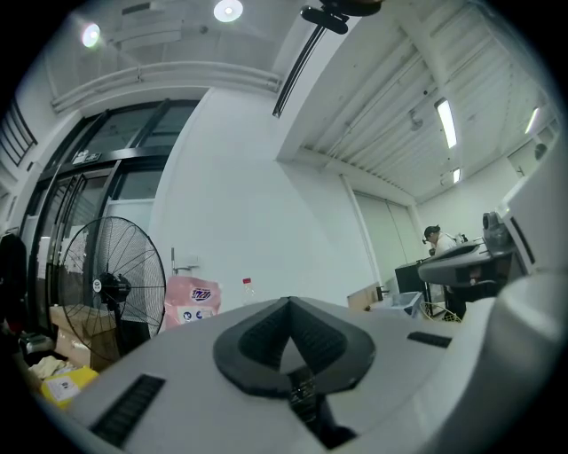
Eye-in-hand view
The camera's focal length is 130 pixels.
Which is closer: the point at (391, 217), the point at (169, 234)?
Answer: the point at (169, 234)
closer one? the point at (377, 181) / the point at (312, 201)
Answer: the point at (312, 201)
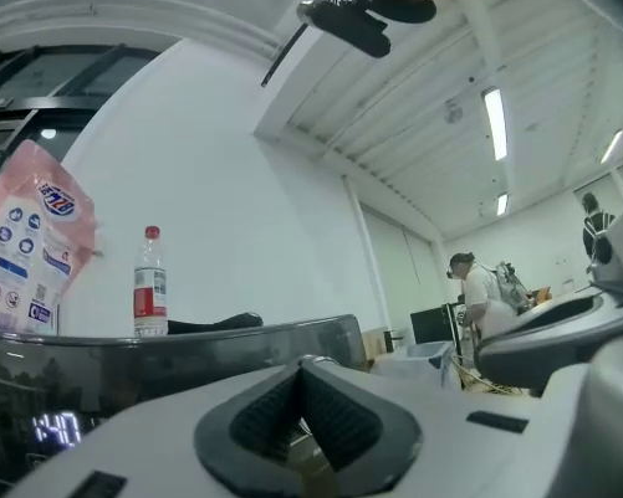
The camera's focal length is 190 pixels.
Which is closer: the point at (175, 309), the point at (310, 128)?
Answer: the point at (175, 309)
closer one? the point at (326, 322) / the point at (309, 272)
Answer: the point at (326, 322)
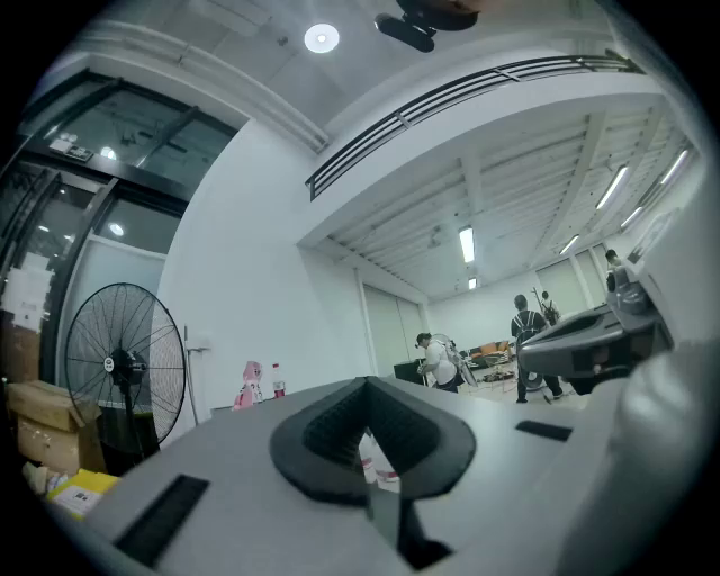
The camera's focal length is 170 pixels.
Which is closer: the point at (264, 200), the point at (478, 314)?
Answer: the point at (264, 200)
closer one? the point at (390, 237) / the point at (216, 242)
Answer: the point at (216, 242)
